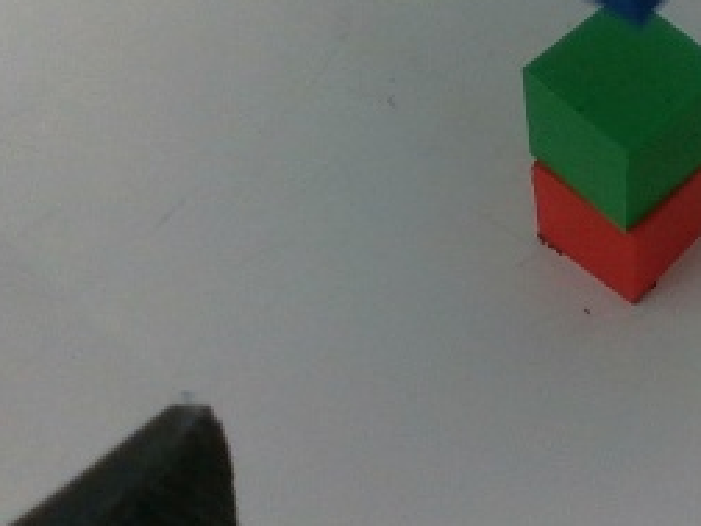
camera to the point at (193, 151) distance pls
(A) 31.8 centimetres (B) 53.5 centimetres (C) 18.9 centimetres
(B)

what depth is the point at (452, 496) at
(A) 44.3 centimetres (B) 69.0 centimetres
(A)

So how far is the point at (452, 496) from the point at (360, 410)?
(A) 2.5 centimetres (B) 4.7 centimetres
(B)

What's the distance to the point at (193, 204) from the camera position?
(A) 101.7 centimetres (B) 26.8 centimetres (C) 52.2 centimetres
(C)

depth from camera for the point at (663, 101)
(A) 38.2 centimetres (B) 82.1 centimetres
(A)

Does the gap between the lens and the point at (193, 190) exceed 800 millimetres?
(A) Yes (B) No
(B)

